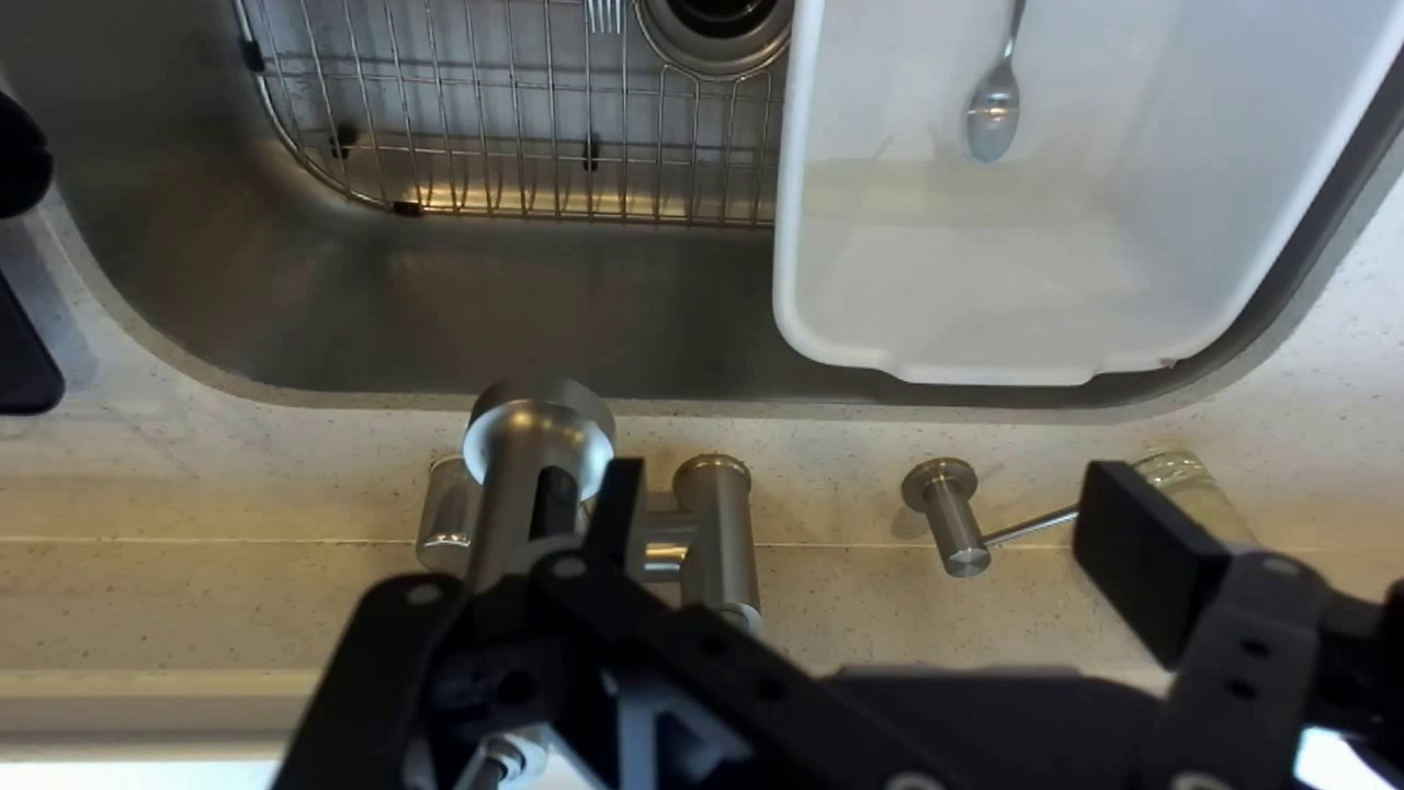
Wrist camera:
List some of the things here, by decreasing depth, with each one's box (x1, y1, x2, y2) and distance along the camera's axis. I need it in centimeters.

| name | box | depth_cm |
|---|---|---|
| stainless steel sink | [0, 0, 1404, 407] | 65.5 |
| metal sink rack | [236, 0, 784, 228] | 61.1 |
| metal spoon | [966, 0, 1026, 162] | 59.6 |
| white plastic tub | [774, 0, 1404, 385] | 57.7 |
| metal cylinder | [902, 458, 990, 577] | 55.4 |
| metal cylinder | [415, 455, 478, 577] | 49.1 |
| metal cylinder | [672, 454, 761, 633] | 48.1 |
| black plastic object | [0, 92, 65, 415] | 40.2 |

